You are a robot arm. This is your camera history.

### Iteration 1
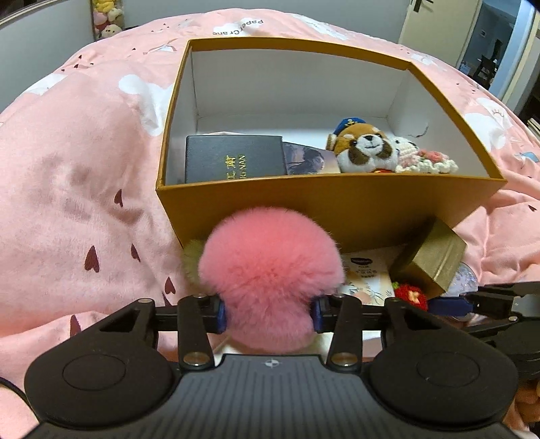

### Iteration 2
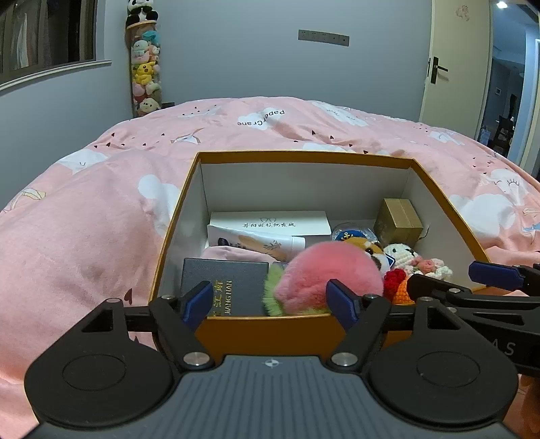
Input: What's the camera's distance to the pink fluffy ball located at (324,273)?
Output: about 17.1 cm
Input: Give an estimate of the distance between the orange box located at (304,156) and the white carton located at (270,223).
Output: about 9.9 cm
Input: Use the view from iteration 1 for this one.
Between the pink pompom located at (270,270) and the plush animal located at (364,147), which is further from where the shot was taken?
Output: the plush animal
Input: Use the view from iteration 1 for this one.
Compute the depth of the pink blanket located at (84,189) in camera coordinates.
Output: about 13.3 cm
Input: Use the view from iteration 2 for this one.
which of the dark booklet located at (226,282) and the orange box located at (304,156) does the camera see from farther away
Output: the orange box
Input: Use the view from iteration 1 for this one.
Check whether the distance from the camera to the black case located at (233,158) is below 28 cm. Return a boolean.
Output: true
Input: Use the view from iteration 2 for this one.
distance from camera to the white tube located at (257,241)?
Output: about 29.1 cm
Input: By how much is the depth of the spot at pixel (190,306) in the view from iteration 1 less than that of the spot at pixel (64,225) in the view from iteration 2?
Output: 8.2 cm
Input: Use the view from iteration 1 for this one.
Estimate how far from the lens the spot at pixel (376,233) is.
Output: about 20.3 cm
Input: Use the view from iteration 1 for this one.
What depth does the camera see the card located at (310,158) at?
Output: about 22.4 cm
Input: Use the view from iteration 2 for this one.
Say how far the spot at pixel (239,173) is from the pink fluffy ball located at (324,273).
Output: about 19.5 cm
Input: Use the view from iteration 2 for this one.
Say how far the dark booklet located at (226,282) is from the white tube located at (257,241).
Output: about 9.5 cm
